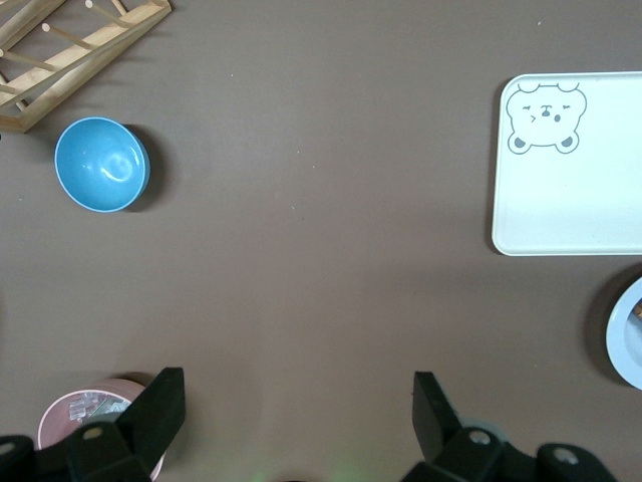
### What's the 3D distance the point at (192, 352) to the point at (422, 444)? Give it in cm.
About 60.3 centimeters, straight-line.

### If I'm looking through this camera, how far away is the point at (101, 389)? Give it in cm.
About 60.9 centimeters.

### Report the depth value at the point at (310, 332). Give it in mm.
The depth is 649 millimeters.

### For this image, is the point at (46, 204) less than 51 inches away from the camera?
Yes

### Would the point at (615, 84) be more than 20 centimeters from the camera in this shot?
Yes

